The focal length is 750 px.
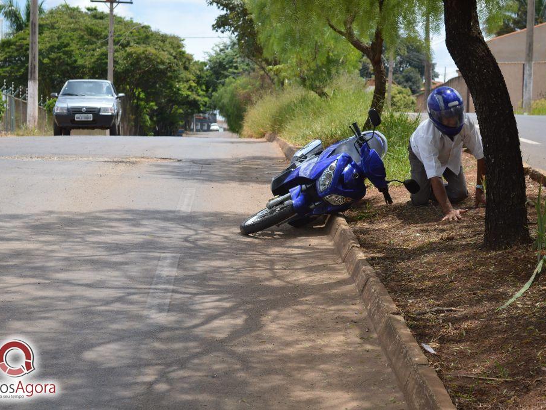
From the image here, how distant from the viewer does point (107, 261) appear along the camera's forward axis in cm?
660

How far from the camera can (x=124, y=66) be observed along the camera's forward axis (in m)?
47.2

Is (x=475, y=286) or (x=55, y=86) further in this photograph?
(x=55, y=86)

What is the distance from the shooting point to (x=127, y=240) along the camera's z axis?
747 centimetres

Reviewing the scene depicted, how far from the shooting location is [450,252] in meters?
6.41

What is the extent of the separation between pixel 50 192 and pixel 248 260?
4.07 meters

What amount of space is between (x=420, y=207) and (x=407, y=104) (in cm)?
4887

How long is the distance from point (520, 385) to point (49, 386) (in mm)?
2458

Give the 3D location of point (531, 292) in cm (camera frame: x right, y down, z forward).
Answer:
(172, 58, 499)

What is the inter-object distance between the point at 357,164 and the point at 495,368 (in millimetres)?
4067

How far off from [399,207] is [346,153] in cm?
135

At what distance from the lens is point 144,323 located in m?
5.07

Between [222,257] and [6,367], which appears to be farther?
[222,257]

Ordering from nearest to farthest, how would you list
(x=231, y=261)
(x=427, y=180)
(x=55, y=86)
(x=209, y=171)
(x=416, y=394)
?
(x=416, y=394) < (x=231, y=261) < (x=427, y=180) < (x=209, y=171) < (x=55, y=86)

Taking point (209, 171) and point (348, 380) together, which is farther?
point (209, 171)

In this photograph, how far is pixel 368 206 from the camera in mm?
9426

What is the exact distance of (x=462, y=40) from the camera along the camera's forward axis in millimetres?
6284

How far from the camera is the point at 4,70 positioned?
4630cm

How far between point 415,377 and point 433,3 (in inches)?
331

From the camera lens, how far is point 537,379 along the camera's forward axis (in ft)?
12.5

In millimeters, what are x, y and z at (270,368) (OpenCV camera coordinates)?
(-16, 964, 4422)

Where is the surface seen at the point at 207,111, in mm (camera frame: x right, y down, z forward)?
(-6047, -8638, 69520)

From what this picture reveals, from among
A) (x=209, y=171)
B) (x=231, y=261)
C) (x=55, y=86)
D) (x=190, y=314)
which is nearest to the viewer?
(x=190, y=314)
